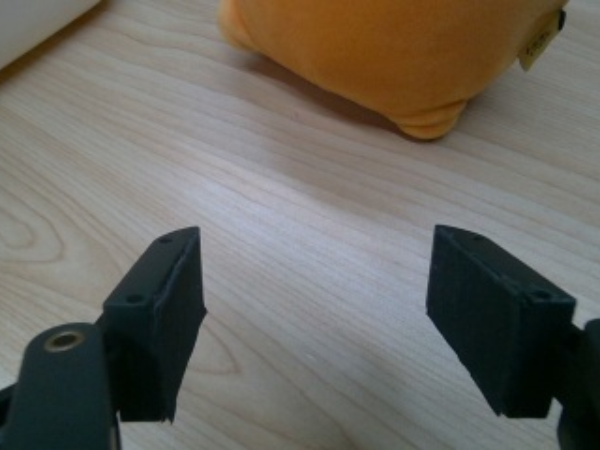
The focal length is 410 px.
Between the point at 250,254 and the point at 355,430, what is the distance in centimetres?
6.5

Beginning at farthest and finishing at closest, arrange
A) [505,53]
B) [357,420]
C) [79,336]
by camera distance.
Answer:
[505,53], [357,420], [79,336]

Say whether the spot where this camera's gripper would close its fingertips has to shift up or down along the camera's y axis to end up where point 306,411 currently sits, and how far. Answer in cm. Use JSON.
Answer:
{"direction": "down", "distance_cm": 4.8}

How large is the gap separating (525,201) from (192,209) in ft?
0.41

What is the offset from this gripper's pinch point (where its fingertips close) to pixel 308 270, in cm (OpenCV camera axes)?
(-0.1, 0.9, 2.9)

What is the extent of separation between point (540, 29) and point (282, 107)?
99 mm

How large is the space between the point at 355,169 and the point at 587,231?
8.6 centimetres

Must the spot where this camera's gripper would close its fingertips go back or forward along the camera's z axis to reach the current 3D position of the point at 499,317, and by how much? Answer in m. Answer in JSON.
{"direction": "back", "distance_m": 0.039}

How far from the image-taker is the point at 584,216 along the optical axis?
15.4cm

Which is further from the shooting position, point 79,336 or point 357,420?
point 357,420

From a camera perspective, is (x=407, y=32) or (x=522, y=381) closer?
(x=522, y=381)

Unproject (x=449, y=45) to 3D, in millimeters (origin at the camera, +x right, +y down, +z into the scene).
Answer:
(47, -57, 131)

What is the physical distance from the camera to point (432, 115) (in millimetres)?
158

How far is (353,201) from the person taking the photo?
6.16 inches

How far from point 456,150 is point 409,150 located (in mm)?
19

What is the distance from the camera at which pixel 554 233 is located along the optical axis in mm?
150

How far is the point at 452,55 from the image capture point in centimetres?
13.4

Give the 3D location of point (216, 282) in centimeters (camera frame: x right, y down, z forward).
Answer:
(-2.9, 2.0, 13.9)

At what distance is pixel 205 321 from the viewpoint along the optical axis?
13.1cm

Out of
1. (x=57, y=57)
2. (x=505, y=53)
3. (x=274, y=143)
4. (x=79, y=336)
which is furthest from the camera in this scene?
(x=57, y=57)

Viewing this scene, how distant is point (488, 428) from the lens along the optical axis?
11.7 centimetres

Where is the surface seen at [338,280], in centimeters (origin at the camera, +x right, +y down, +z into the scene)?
(1.3, 1.9, 14.0)

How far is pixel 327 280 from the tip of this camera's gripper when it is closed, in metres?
0.03

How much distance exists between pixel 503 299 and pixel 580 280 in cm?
9.0

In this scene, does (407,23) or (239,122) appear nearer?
(407,23)

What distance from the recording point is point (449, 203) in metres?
0.16

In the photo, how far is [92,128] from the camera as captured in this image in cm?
17.5
